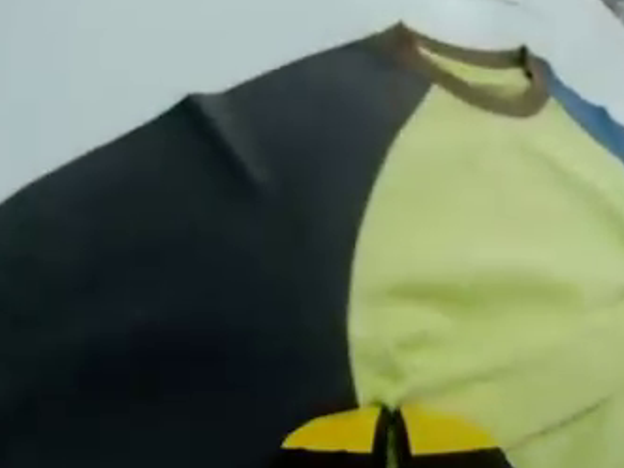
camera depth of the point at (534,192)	194 millimetres
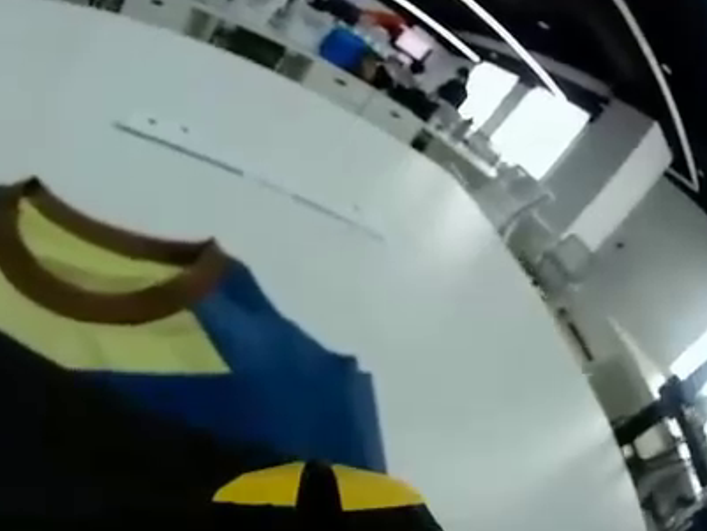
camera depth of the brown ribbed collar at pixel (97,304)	140 millimetres
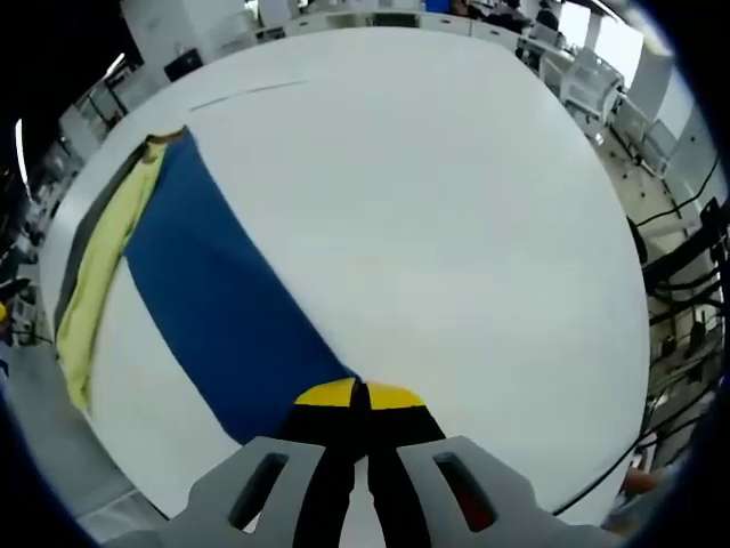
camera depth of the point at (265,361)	124 millimetres
